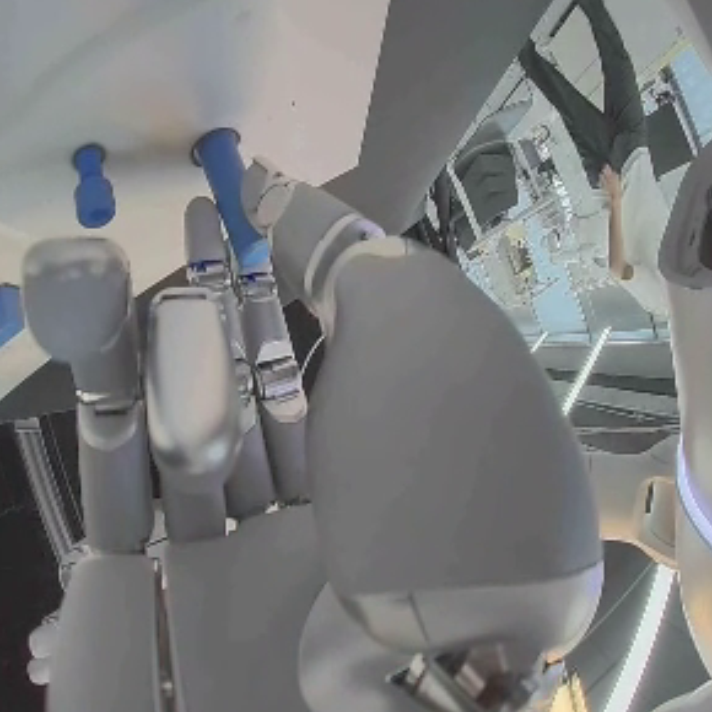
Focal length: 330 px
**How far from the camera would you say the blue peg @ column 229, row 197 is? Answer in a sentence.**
The depth at the blue peg @ column 229, row 197 is 11.4 cm.

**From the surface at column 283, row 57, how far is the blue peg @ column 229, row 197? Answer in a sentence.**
The distance from the surface at column 283, row 57 to the blue peg @ column 229, row 197 is 4.8 cm.

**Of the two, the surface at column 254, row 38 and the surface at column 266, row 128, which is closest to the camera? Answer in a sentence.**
Comparing how far the surface at column 254, row 38 and the surface at column 266, row 128 are from the camera, the nearer is the surface at column 254, row 38.

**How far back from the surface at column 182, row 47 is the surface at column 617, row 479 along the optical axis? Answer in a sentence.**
From the camera, the surface at column 617, row 479 is more distant than the surface at column 182, row 47 by 28.0 cm.

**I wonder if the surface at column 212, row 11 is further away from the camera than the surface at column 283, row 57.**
No.

